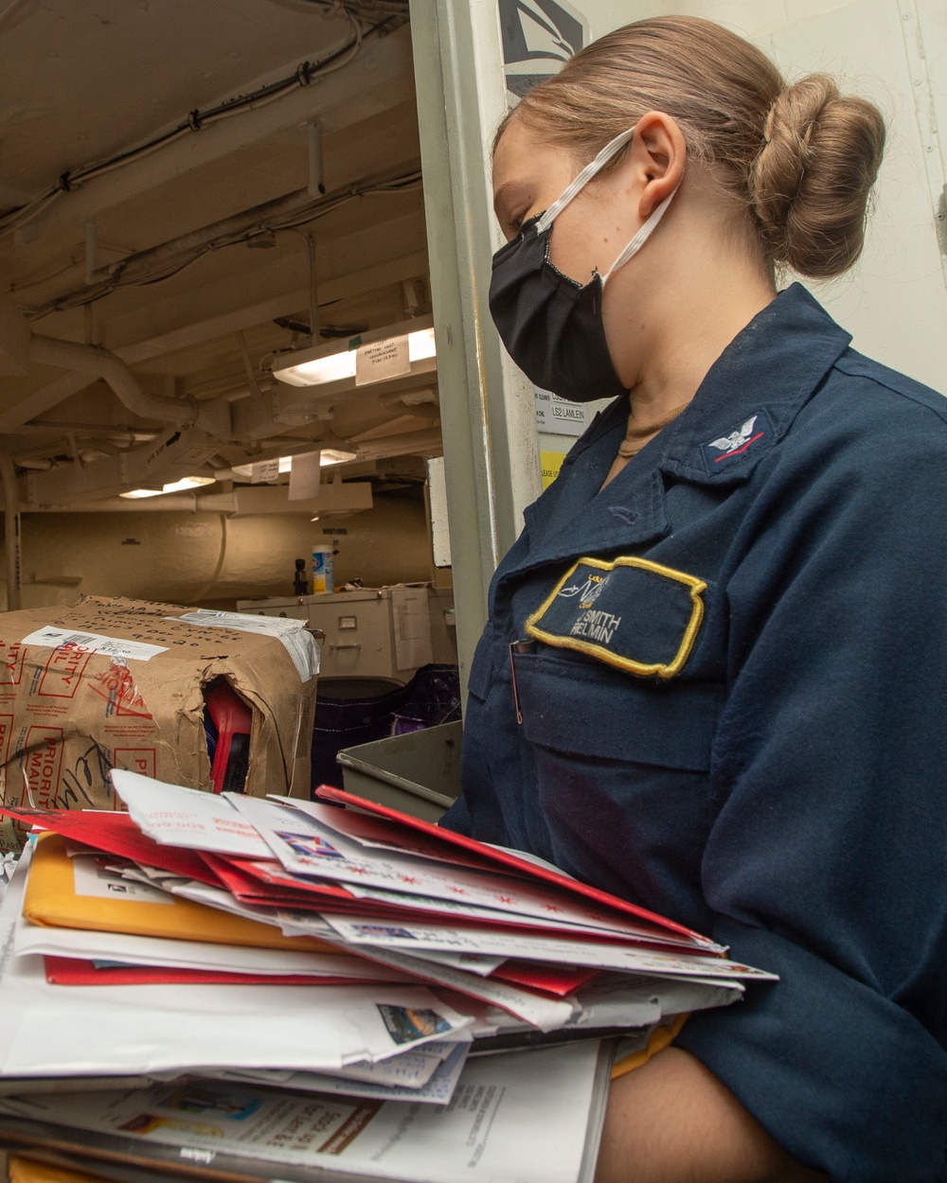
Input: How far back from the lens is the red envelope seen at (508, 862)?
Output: Around 51 centimetres.
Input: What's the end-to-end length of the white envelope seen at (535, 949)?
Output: Around 21 centimetres.
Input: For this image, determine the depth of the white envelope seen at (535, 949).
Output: Around 46 centimetres.
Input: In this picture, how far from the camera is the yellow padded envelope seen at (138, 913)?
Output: Around 48 centimetres.
